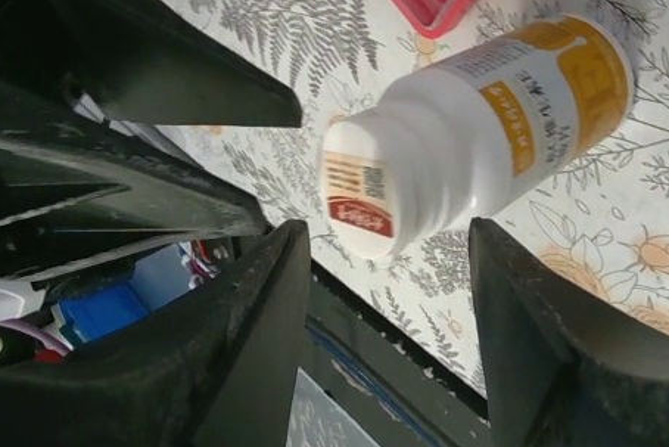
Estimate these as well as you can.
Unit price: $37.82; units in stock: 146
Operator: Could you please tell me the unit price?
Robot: The unit price is $37.82.
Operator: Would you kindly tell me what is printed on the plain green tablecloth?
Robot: It's not plain green; it's whitish with leaves and flowers.
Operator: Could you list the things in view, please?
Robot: Black gripper fingers, a labelled bottle, patterned cloth, a pinkish-red object, a blue object
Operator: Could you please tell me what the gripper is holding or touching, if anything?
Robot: The gripper doesn't appear to be holding anything, as its jaws are open.
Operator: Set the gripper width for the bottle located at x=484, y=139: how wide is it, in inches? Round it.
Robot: 2 in
